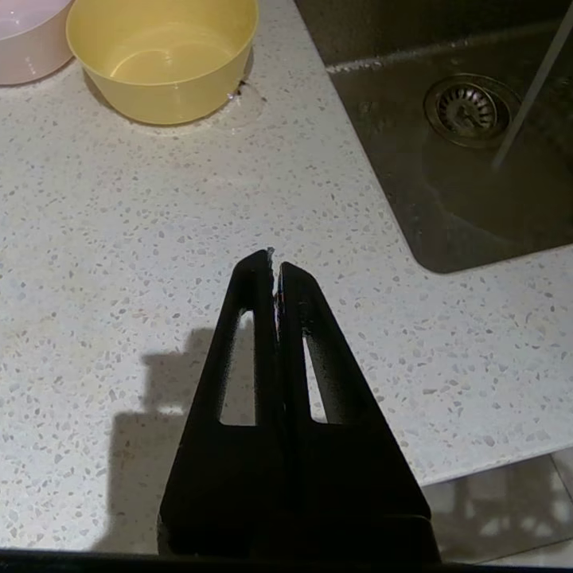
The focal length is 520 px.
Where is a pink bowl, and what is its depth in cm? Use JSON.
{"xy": [21, 46], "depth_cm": 34.2}
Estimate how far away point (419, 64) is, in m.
0.69
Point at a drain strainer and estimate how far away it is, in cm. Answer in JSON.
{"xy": [470, 104], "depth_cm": 65.4}
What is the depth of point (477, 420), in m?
0.26
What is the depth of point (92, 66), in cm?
34.4
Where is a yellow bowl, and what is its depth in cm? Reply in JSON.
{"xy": [159, 48], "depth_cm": 37.7}
